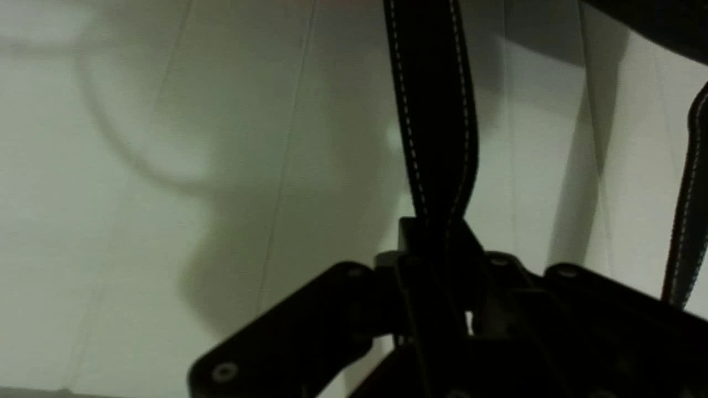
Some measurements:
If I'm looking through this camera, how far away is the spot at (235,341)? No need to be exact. 91 mm
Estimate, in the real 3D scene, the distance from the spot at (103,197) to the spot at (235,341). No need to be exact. 185 mm
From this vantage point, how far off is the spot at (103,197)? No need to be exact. 231 mm
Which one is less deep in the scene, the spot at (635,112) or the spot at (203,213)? the spot at (203,213)
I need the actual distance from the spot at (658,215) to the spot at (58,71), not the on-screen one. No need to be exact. 458 mm
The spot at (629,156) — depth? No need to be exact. 351 mm
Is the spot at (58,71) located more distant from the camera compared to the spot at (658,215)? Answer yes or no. no
